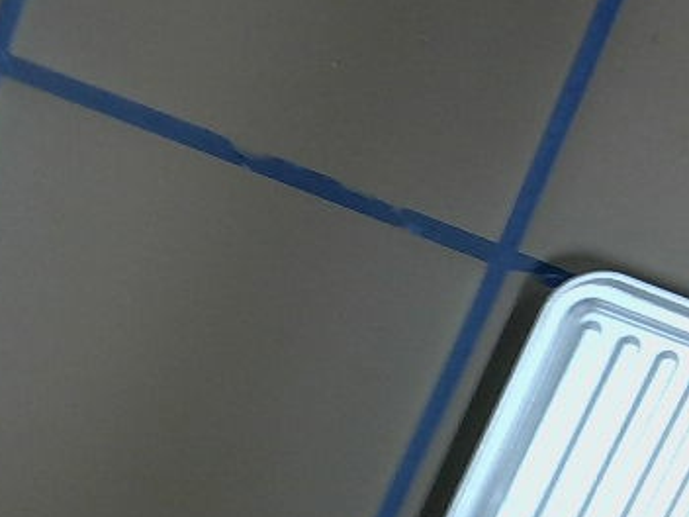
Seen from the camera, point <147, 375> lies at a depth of 42.2 cm.
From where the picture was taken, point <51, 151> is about 40.3 cm away.
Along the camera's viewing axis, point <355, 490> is 43.4 cm out.
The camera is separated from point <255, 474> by 43.2 cm.
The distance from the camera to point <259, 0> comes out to 39.4 cm.
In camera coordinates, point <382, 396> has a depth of 42.6 cm.
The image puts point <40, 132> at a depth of 40.1 cm.
